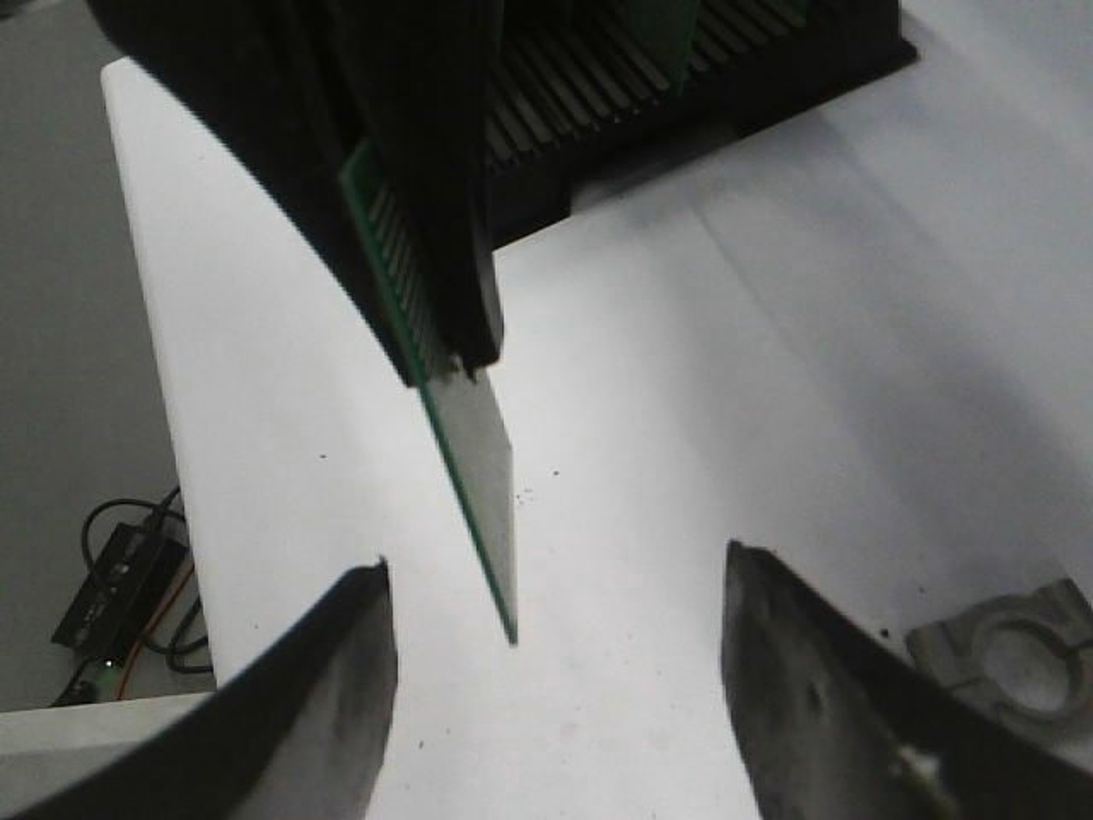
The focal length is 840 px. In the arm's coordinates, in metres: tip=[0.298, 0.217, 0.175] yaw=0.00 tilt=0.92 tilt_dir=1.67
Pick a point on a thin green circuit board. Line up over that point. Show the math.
Thin green circuit board: pixel (461, 405)
Where the gripper would land: (634, 780)
Error right in the image ≈ -0.017 m
Error up in the image ≈ 0.039 m
Image right, in the arm's axes = (cos(yaw), sin(yaw)) = (cos(0.00), sin(0.00)) = (1.000, 0.000)
Image up, in the arm's axes = (-sin(yaw), cos(yaw)) = (0.000, 1.000)
Move = error right × image right + error up × image up = -0.017 × (1.000, 0.000) + 0.039 × (0.000, 1.000) = (-0.017, 0.039) m
New position = tip + move = (0.298, 0.217) + (-0.017, 0.039) = (0.281, 0.256) m
Distance to move = √((-0.017)² + 0.039²) = 0.043 m
Lined up before the move (within 0.02 m)? 0.043 ≥ 0.02, so no
